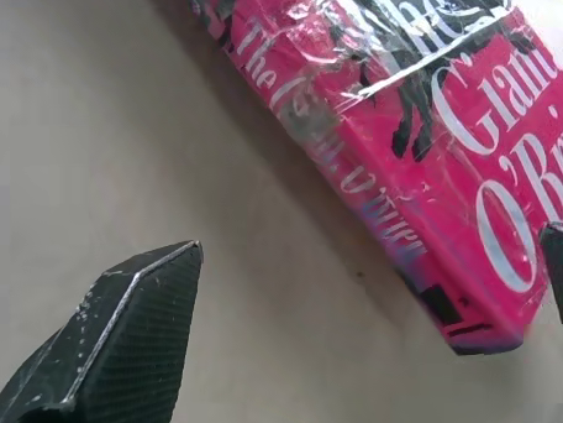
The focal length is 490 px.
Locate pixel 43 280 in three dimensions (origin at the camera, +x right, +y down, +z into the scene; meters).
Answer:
(-0.054, 0.016, 0.114)

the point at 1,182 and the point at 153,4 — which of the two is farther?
the point at 153,4

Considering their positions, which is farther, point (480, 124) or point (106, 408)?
point (480, 124)

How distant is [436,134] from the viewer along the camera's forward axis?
7.03 inches

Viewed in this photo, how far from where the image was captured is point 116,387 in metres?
0.066

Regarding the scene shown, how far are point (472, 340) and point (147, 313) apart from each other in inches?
5.34

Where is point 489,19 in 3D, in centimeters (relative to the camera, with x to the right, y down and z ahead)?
(10.0, -9.3, 22.7)

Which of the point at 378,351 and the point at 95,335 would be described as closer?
the point at 95,335

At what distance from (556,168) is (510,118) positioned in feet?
0.109

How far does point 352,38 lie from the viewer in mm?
171

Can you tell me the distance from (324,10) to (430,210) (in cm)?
7.9

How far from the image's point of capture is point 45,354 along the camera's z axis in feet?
0.211

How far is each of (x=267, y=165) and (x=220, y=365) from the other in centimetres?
6.8

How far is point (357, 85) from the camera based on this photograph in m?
0.165

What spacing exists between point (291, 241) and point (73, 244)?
0.067 meters

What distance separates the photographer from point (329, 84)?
160 mm

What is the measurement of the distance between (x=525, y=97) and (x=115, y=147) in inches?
7.18

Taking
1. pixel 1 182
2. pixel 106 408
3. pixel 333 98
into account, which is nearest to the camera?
pixel 106 408

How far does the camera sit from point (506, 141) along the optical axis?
19.9cm

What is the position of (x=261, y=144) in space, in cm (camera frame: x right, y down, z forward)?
(-0.7, -2.3, 16.8)

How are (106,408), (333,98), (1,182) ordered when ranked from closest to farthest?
(106,408)
(1,182)
(333,98)

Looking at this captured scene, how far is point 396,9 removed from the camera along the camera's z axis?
192mm

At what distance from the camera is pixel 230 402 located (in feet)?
0.422
